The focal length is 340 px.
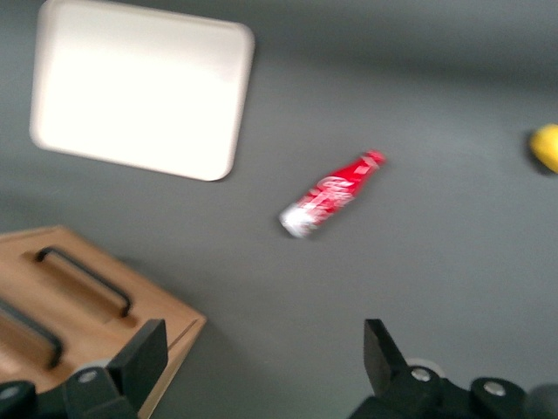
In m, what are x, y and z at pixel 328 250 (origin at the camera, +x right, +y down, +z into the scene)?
(0.081, 0.073, 0.602)

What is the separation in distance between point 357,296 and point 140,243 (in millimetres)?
416

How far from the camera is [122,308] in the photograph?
513 mm

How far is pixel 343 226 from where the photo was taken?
1.949 ft

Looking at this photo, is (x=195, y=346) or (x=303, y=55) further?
(x=195, y=346)

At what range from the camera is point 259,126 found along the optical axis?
23.18 inches

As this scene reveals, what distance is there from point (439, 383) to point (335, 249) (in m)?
0.511

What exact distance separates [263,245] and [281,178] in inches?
4.95

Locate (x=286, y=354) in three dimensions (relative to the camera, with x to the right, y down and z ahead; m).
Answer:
(0.007, 0.273, 0.631)

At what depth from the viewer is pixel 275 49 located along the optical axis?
1.873ft

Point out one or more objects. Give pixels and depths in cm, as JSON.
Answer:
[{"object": "cabinet", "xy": [96, 301], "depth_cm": 50.5}]

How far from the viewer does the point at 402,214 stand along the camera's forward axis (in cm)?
58.2

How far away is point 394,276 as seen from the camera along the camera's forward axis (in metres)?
0.595

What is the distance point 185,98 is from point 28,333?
1.372 ft

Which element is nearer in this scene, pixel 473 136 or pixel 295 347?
pixel 473 136

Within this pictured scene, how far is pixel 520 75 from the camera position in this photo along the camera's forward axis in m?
0.539

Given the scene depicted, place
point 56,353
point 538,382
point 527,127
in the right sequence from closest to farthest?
point 56,353 → point 527,127 → point 538,382

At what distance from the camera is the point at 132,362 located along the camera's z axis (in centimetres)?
10.9
